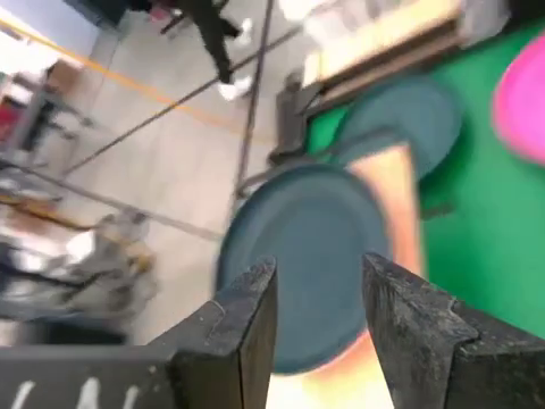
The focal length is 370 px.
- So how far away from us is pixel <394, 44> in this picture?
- Approximately 53.8cm.
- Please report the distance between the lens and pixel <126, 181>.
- Approximately 311.5cm.
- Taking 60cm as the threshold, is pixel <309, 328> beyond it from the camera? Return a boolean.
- False
